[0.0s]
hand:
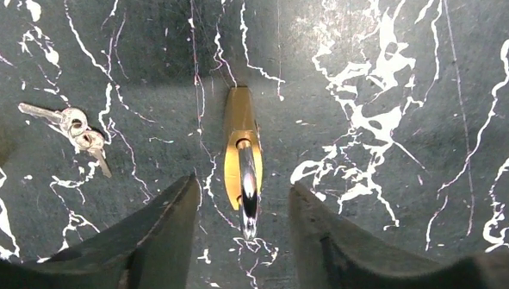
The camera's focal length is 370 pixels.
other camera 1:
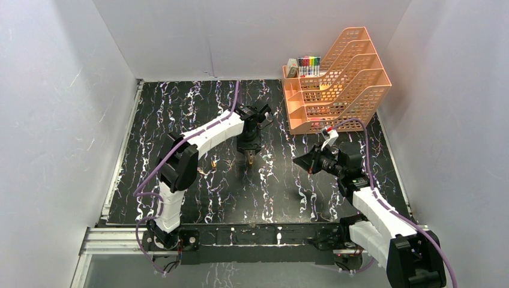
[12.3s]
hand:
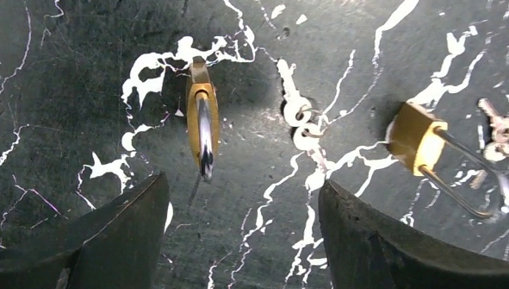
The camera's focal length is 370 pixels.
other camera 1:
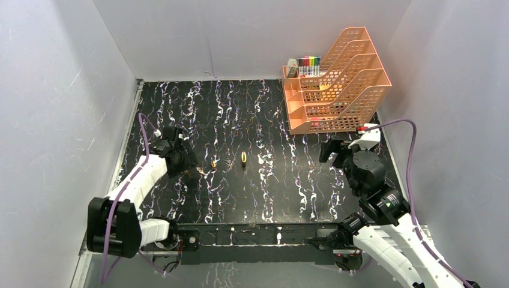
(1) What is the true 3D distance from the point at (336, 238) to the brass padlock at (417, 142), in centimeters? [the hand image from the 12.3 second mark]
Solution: roughly 9.4 centimeters
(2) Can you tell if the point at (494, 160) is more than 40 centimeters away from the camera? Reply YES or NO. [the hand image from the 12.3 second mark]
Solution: NO
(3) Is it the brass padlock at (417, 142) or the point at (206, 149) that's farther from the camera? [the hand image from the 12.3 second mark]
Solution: the brass padlock at (417, 142)
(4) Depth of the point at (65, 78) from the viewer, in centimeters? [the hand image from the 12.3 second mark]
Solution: roughly 16.0 centimeters
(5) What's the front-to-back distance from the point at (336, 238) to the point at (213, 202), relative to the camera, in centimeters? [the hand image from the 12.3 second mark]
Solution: roughly 9.4 centimeters
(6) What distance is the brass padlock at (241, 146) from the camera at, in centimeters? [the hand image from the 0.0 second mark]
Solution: roughly 16.2 centimeters
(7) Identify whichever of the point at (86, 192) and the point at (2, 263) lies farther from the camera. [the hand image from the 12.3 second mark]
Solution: the point at (86, 192)
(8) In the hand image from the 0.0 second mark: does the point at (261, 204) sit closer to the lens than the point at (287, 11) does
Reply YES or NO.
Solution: NO
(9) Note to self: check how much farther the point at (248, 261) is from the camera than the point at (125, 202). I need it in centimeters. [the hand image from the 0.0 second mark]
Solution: roughly 4.0 centimeters
